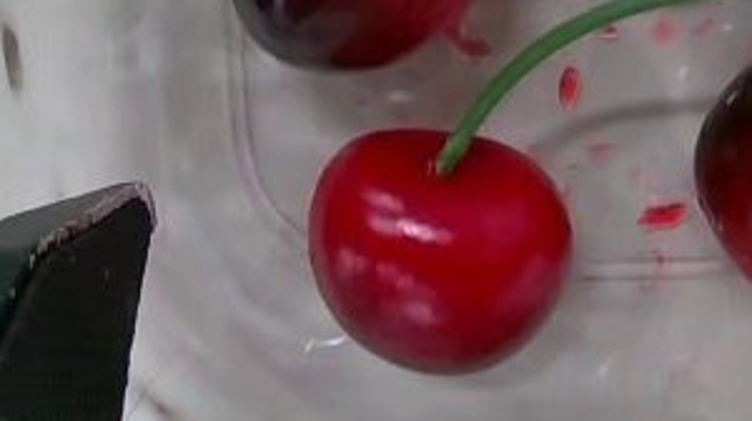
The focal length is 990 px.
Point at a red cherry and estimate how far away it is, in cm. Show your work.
Position in the image: (442, 269)
Opposite edges: (309, 251), (570, 251)
Size in the image = 570 − 309 = 261 px
Real size ≈ 3.1 cm
Depth = focal length × real size / size in the image = 990 × 3.1 / 261 = 11.8 cm
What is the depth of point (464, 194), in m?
0.111
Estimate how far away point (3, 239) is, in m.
0.078
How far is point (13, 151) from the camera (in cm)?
13.4
